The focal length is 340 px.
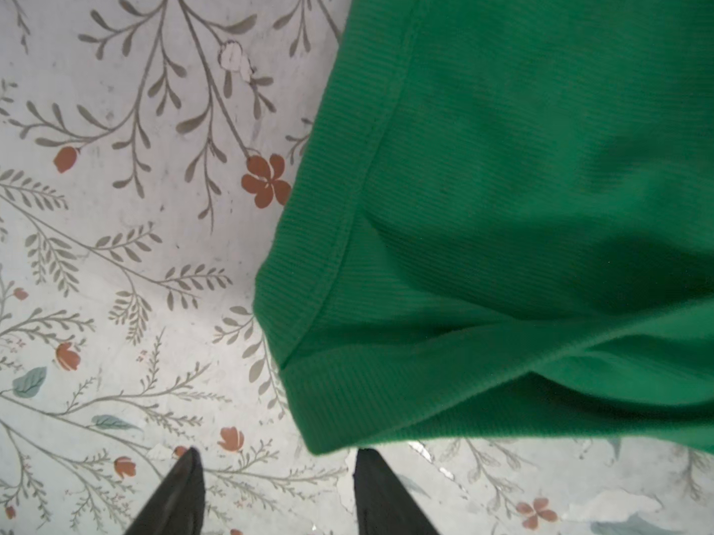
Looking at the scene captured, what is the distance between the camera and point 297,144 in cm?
11.8

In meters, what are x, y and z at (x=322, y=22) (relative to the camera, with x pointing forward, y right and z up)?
(0.111, -0.012, 0.074)

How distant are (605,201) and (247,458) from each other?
159 millimetres

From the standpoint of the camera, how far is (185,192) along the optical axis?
0.384 ft

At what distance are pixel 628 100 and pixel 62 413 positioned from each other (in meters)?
0.24

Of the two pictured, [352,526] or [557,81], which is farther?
[352,526]

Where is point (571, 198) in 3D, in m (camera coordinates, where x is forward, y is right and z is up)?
(0.124, 0.065, 0.020)

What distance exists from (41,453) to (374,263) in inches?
7.15

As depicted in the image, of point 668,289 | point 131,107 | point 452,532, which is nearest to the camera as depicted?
point 131,107

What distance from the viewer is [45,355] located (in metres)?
0.12

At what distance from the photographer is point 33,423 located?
13.1cm

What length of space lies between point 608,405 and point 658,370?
0.02m

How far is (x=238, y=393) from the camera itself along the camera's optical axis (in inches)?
5.30

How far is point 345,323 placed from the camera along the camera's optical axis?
4.79 inches

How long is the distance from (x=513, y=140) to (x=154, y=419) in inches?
6.77

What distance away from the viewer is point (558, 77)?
0.392 feet

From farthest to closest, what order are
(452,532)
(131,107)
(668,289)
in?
(452,532)
(668,289)
(131,107)

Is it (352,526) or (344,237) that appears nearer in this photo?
(344,237)

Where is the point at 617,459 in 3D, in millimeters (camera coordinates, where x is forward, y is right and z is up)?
(150, 95, -68)

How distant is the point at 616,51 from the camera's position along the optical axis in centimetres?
12.0

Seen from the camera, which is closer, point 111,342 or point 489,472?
point 111,342

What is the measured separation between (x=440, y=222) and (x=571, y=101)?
0.162 feet

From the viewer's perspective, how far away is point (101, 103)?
10.8 centimetres
